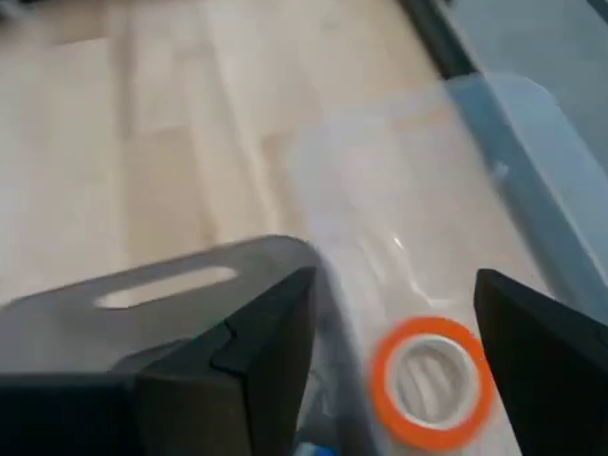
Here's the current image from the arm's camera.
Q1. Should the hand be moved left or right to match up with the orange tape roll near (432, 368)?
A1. right

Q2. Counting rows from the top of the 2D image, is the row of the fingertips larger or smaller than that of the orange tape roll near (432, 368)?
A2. smaller

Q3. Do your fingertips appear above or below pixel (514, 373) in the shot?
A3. above

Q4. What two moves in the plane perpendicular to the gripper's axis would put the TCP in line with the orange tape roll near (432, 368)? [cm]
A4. 3 centimeters to the right; 11 centimeters down

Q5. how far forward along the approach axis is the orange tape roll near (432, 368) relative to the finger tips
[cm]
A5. ~10 centimeters

